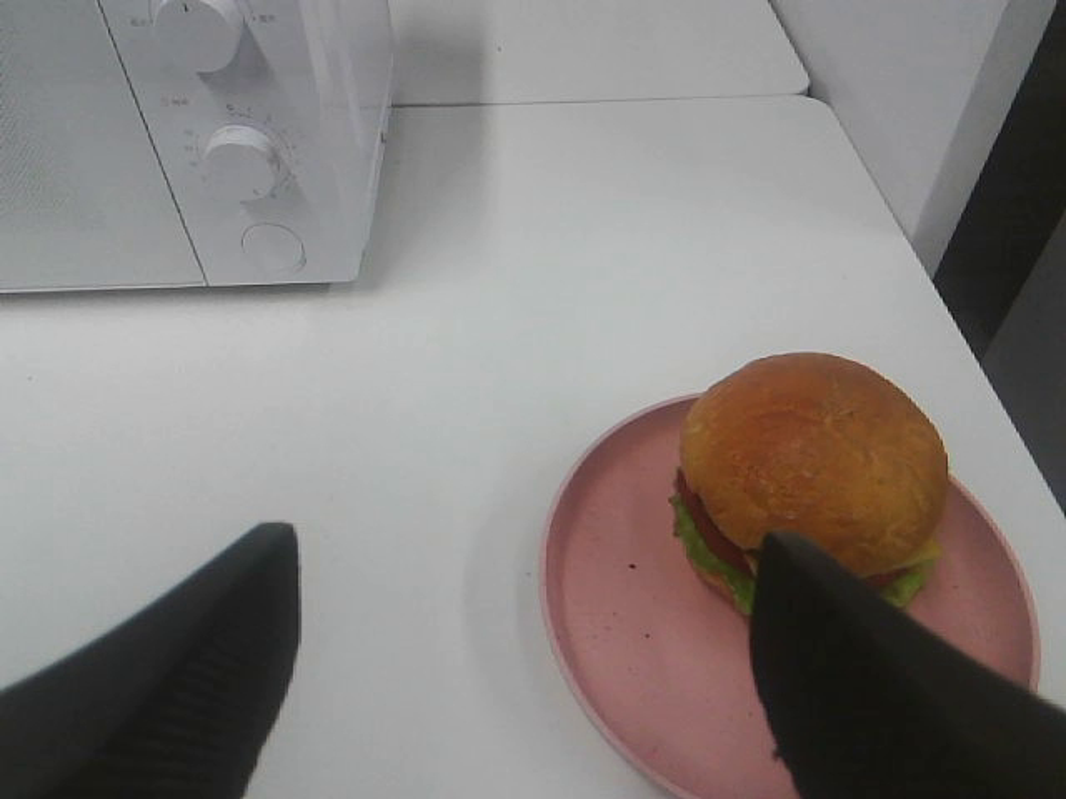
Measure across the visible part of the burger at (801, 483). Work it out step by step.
Actual size ≈ 11.0 cm
Edges: (674, 490), (949, 475)
Size in the image = sqrt((949 - 674)^2 + (490 - 475)^2) = 275 px
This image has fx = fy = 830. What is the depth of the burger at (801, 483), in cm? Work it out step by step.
Depth = focal length * actual size / size in the image = 830 * 11.0 / 275 = 33.2 cm
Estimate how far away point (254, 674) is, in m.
0.098
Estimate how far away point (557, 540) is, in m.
0.378
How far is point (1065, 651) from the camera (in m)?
0.355
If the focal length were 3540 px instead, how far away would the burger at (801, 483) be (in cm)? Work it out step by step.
Depth = focal length * actual size / size in the image = 3540 * 11.0 / 275 = 141.6 cm
